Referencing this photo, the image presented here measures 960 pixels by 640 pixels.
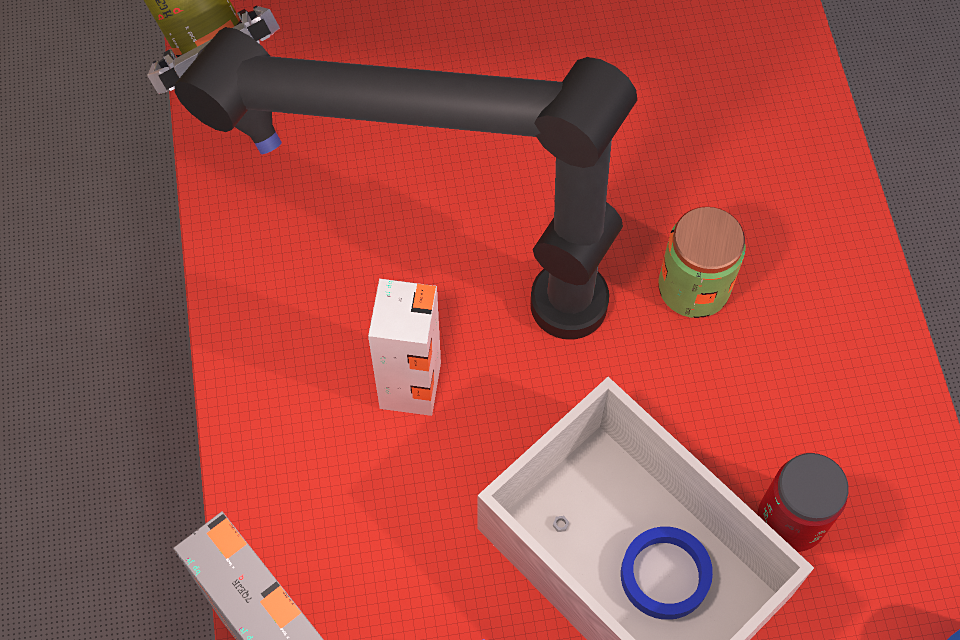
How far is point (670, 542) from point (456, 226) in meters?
0.480

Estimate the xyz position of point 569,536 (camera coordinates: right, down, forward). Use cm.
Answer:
(10.2, 24.7, 163.1)

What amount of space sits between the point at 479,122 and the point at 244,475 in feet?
1.761

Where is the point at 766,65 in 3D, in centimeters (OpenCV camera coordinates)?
(38.3, -34.0, 191.4)

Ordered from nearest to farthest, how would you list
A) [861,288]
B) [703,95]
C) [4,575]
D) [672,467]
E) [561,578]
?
[561,578] → [672,467] → [861,288] → [703,95] → [4,575]

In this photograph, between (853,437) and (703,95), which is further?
(703,95)

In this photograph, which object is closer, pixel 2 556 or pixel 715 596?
pixel 715 596

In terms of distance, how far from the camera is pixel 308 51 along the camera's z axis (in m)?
1.920

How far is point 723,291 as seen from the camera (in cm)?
169.6

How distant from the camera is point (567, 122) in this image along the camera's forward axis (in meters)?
1.340

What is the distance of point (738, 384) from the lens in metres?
1.715

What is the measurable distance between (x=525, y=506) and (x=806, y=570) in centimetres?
32.9

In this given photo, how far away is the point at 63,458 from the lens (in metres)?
2.583

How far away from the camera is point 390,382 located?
5.316 ft

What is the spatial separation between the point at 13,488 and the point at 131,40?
98.2 cm

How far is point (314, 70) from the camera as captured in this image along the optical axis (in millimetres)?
1421

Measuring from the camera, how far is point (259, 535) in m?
1.633

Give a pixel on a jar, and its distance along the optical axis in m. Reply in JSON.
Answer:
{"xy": [701, 262], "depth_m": 1.639}
